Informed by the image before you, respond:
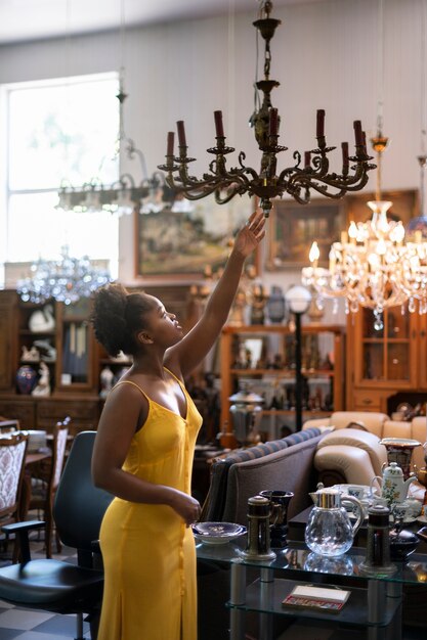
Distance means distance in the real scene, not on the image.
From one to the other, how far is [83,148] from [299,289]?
15.0 feet

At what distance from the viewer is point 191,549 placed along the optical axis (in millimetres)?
2688

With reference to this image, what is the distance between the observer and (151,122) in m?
10.7

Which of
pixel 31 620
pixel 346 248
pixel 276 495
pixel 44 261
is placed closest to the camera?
pixel 276 495

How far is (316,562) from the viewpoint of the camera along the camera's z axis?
2.98 metres

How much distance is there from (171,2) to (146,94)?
1146mm

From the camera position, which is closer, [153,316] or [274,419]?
[153,316]

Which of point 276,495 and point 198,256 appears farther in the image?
point 198,256

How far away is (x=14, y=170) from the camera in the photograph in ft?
37.9

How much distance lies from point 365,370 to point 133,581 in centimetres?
665

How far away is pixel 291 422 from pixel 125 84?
4.89 meters

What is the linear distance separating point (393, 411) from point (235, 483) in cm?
521

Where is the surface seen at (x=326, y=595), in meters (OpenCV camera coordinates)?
(0.39, 0.95, 2.98)

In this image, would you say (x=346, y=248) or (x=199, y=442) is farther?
(x=199, y=442)

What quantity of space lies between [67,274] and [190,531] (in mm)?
6581

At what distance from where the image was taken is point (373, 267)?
6691mm

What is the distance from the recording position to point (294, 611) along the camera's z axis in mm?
2844

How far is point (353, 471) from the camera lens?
531cm

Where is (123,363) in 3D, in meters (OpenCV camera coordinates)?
(-1.07, 0.52, 10.23)

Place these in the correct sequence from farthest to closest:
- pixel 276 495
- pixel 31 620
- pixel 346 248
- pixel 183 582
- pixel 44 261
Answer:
1. pixel 44 261
2. pixel 346 248
3. pixel 31 620
4. pixel 276 495
5. pixel 183 582

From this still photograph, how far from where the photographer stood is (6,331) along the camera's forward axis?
10.6 meters

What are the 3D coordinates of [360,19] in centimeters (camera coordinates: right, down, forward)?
(169, -345, 992)

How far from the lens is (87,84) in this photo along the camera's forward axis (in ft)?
37.1
